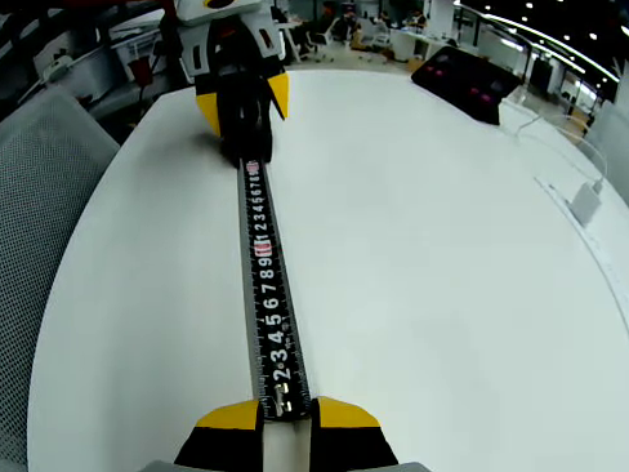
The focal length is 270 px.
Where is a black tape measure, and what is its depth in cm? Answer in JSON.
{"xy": [282, 391], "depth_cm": 12.0}
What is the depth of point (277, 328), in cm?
14.3
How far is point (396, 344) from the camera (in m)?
0.138
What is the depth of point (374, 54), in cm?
329.1
